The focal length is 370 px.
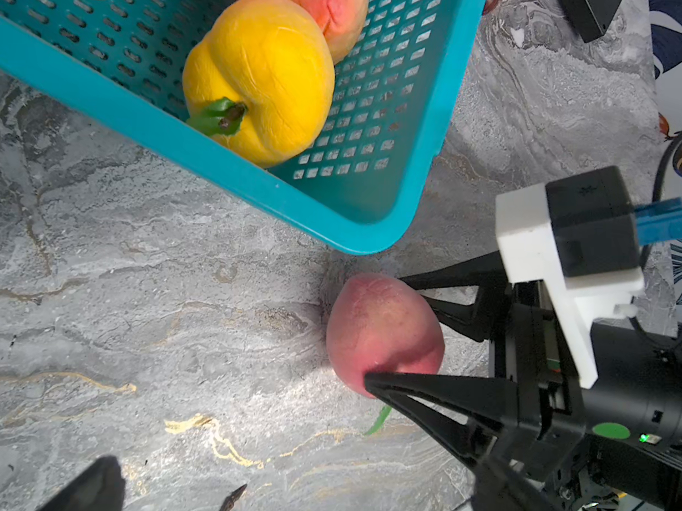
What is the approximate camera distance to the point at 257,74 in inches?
6.73

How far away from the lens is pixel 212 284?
232 millimetres

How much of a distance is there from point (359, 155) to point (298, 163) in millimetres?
53

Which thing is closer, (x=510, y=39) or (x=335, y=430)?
(x=335, y=430)

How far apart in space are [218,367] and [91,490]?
162mm

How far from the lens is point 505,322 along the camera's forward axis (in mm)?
265

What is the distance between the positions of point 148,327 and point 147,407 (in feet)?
0.150

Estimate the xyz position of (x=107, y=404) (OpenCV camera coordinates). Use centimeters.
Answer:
(-13.5, 8.1, 19.9)

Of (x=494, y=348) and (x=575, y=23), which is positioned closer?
(x=494, y=348)

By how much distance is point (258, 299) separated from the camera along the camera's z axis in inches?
9.77

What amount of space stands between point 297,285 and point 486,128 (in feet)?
0.789

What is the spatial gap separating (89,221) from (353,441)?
23.4cm

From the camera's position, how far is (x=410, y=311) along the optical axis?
0.786 feet

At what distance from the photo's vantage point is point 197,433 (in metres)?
0.225

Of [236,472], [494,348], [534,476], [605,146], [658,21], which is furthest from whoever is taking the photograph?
[658,21]

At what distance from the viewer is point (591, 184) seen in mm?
181

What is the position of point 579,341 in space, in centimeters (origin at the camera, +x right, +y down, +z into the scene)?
(11.2, 3.9, 19.0)

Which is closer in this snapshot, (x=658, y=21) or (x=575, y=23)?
(x=575, y=23)

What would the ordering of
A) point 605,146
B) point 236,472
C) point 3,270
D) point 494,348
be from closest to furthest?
point 3,270
point 236,472
point 494,348
point 605,146

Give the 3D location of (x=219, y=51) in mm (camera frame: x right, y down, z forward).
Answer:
(-57, -88, 171)

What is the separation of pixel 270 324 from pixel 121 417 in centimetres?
10.4

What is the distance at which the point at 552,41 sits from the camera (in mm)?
434

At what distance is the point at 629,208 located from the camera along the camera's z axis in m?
0.169
